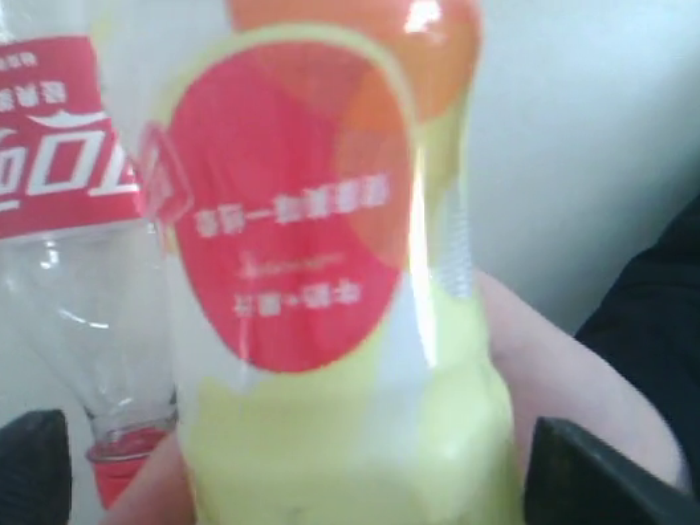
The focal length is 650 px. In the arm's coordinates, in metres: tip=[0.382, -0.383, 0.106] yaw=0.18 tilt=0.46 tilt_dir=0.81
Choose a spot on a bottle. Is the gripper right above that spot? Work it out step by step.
Bottle: pixel (68, 235)
Where the gripper would land: (309, 462)
Gap right in the picture ≈ -0.037 m
Gap up in the picture ≈ 0.040 m
Picture right, in the arm's axes = (cos(yaw), sin(yaw)) = (cos(0.18), sin(0.18)) = (0.984, 0.179)
Picture up, in the arm's axes = (-sin(yaw), cos(yaw)) = (-0.179, 0.984)
Move = gap right × picture right + gap up × picture up = -0.037 × (0.984, 0.179) + 0.040 × (-0.179, 0.984) = (-0.044, 0.033) m
New position = tip + move = (0.382, -0.383) + (-0.044, 0.033) = (0.338, -0.350) m
Length of the move = √((-0.044)² + 0.033²) = 0.055 m
Lined up (within 0.02 m)? 0.055 ≥ 0.02, so no
